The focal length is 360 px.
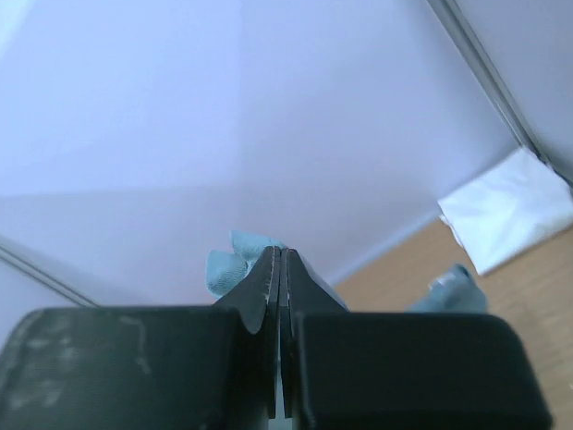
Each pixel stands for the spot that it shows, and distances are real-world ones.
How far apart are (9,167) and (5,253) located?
0.878 ft

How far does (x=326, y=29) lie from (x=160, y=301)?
86.9 centimetres

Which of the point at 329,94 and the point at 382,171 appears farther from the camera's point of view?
the point at 382,171

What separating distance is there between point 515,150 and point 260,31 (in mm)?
624

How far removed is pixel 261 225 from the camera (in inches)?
37.06

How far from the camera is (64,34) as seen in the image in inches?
27.76

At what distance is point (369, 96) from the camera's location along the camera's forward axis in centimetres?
76.9

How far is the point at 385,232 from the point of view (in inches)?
37.23

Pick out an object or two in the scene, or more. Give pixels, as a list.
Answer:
- cloth [232, 266]

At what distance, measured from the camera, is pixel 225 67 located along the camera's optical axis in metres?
0.74

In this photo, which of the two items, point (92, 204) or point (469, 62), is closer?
point (469, 62)

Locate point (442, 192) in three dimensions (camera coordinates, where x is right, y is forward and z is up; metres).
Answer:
(0.382, 0.884, 0.054)

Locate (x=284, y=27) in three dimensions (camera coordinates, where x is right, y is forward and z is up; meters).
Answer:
(-0.005, 0.699, 0.364)

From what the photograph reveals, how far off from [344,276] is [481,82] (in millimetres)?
569

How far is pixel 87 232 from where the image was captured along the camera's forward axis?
37.71 inches

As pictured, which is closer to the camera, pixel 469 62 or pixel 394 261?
pixel 469 62

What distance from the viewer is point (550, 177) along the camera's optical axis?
68.7 centimetres

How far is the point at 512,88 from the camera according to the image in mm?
698
